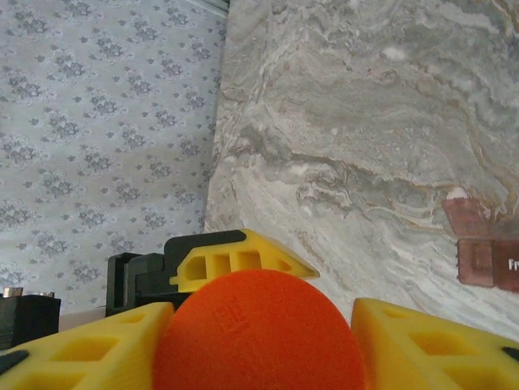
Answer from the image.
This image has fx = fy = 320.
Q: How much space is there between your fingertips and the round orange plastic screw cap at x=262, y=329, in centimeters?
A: I estimate 2.2 cm.
